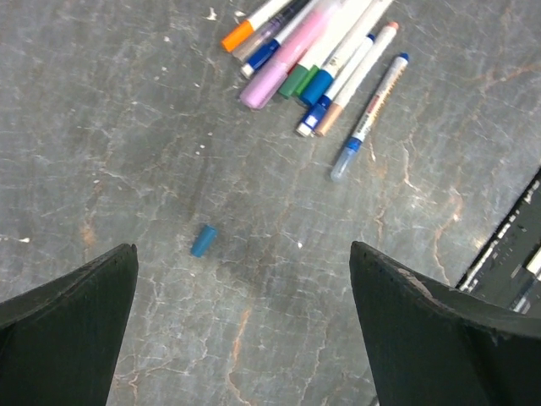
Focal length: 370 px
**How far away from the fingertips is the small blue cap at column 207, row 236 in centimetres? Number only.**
19.4

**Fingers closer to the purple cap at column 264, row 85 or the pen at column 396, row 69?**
purple cap

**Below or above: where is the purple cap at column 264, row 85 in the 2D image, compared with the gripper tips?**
above

